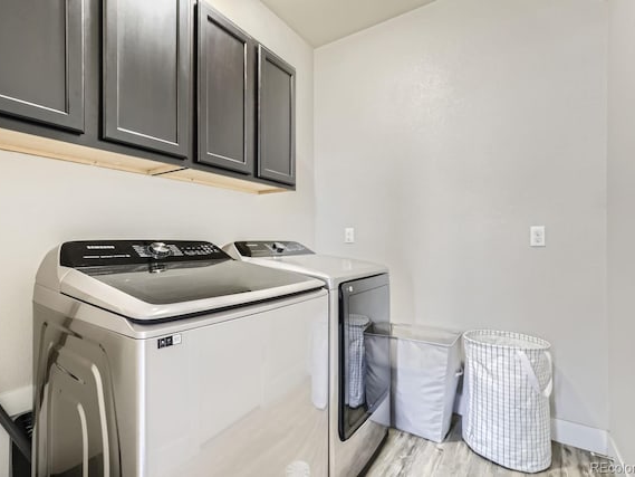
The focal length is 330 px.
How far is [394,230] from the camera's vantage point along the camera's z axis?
2.53 meters

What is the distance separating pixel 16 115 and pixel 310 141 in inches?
86.2

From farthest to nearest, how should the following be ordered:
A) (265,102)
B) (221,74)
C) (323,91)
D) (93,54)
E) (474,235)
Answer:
(323,91) > (474,235) > (265,102) > (221,74) > (93,54)

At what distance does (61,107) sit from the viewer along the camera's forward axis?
3.18 ft

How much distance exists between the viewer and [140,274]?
1.13 m

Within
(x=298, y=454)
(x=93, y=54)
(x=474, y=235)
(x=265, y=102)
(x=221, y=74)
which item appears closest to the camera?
(x=93, y=54)

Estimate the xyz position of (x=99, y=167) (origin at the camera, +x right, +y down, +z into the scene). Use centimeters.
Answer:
(-94, -31, 139)

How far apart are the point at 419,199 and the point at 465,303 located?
778mm

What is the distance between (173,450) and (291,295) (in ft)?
1.97

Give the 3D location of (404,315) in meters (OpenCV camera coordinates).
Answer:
(0.63, 0.56, 2.47)

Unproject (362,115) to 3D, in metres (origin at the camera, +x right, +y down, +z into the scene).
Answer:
(0.35, -0.99, 2.69)

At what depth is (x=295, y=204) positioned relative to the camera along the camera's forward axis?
2653 millimetres

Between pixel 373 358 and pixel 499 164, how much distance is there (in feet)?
4.76

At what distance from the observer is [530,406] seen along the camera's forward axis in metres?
1.78

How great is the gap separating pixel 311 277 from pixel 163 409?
83 centimetres

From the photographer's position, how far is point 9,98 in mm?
858

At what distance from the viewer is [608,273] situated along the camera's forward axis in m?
1.88

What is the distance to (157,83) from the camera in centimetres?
125

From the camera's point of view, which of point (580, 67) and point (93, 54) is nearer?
point (93, 54)

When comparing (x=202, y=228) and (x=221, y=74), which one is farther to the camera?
(x=202, y=228)

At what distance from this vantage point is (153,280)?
1058 mm

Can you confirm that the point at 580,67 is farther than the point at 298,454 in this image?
Yes

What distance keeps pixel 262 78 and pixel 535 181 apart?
1.73m
